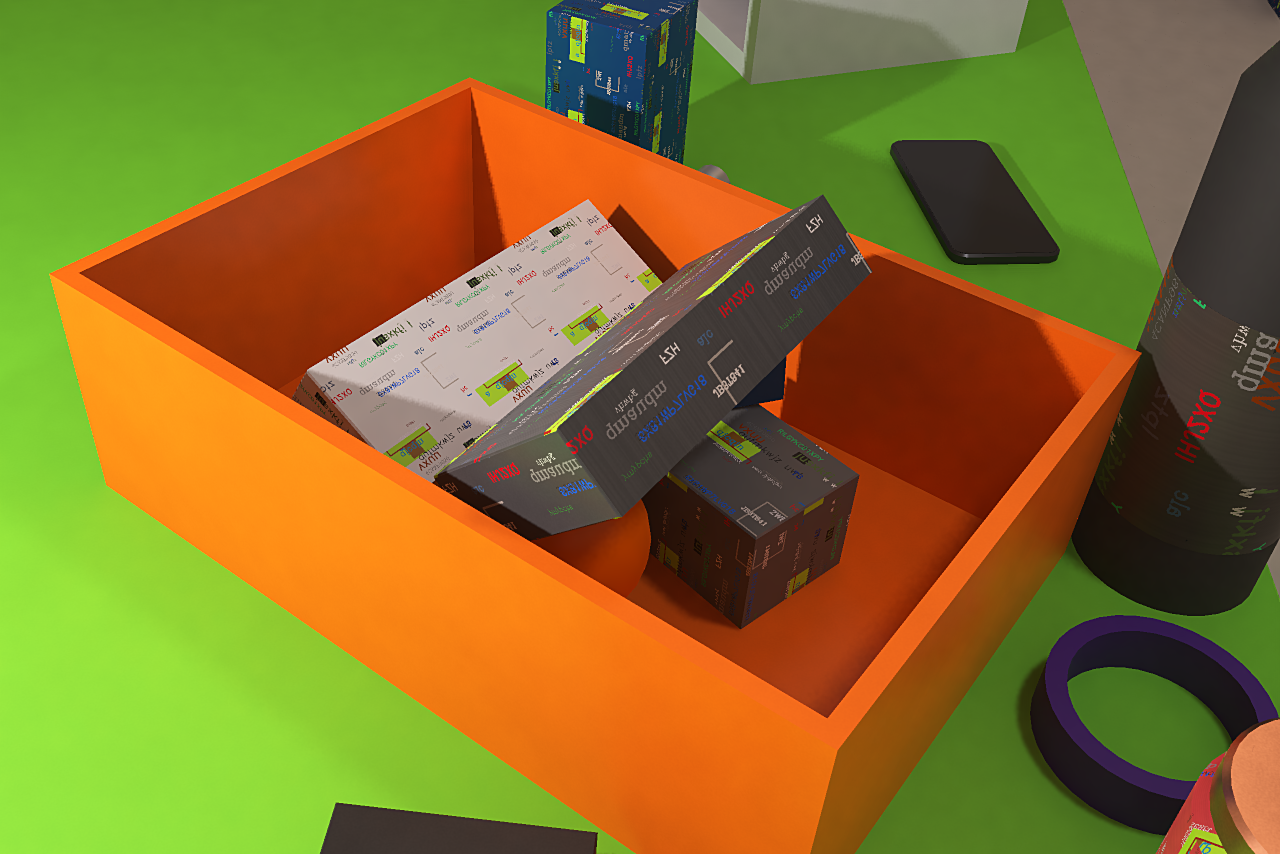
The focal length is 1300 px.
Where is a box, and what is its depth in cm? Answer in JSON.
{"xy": [751, 514], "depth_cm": 54.8}
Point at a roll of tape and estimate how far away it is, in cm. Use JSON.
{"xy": [1158, 657], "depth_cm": 56.6}
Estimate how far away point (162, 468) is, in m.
0.57
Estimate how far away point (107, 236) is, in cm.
78.6
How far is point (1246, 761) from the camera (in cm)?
40.1
